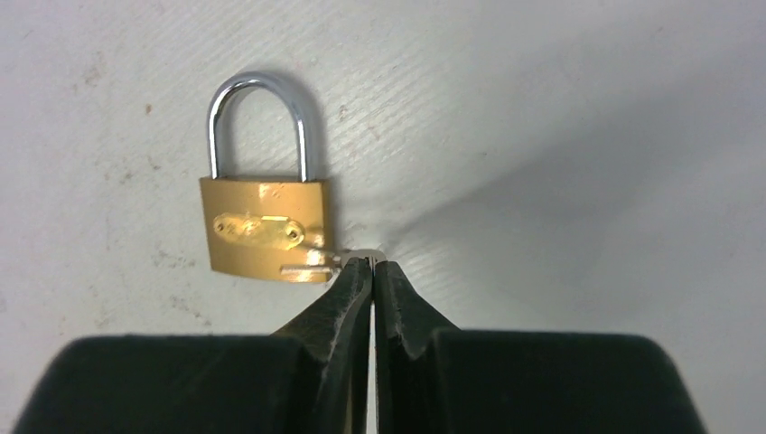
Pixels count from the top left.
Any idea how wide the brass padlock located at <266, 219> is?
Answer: 2.3 in
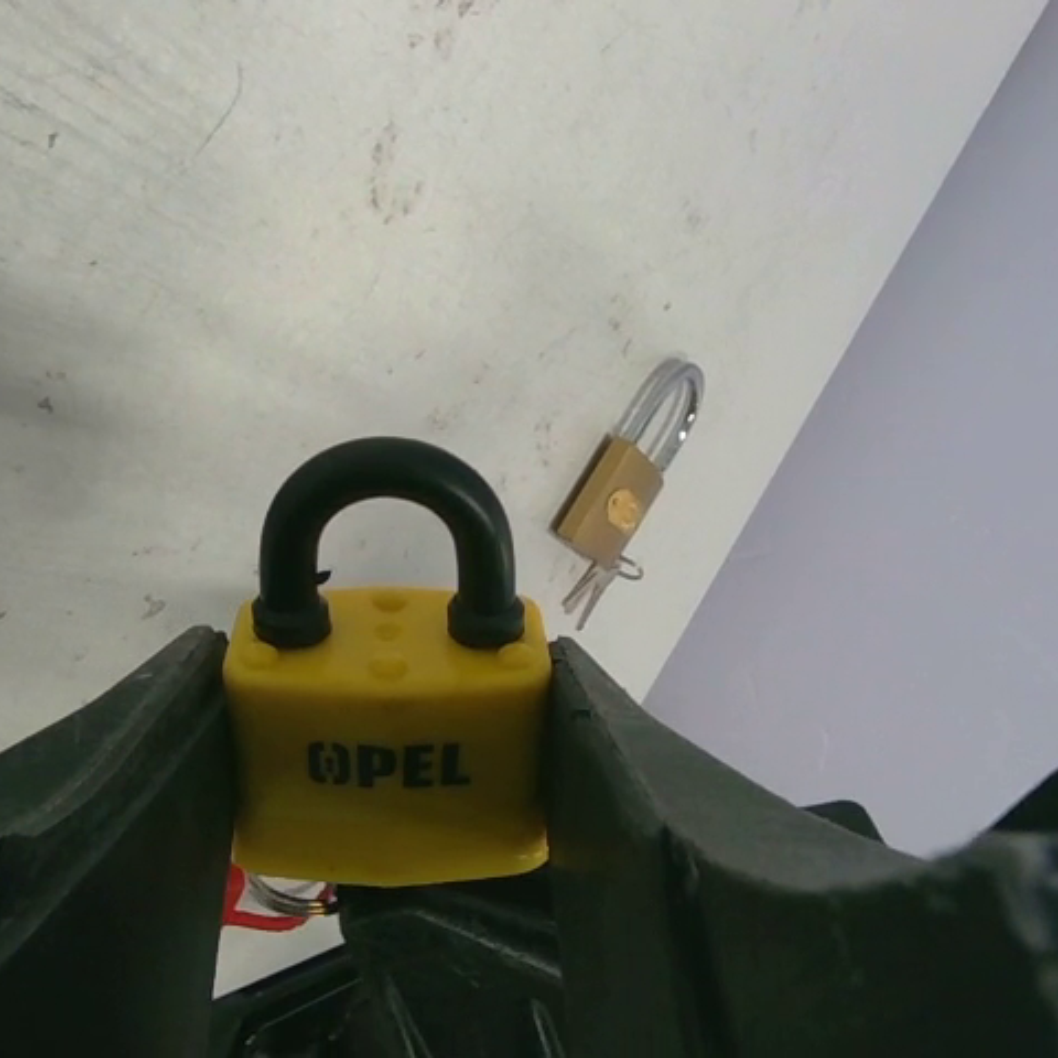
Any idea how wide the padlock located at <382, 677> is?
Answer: 1.6 in
